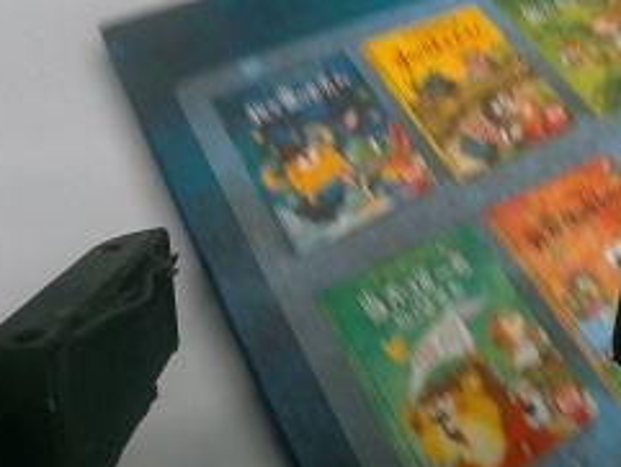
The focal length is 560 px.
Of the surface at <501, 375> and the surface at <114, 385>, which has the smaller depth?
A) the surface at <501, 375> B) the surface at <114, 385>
B)
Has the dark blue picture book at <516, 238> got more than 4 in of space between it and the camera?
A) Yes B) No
A)
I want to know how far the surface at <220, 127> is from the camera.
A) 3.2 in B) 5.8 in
B)
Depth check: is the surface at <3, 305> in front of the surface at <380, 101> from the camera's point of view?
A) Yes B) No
A)
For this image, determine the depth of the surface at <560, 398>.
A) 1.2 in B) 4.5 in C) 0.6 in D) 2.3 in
B)
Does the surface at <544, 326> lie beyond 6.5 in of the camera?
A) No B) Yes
A)
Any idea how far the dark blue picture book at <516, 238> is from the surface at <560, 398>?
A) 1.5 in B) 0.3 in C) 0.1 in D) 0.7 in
A)
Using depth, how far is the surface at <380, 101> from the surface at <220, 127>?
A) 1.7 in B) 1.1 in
A)
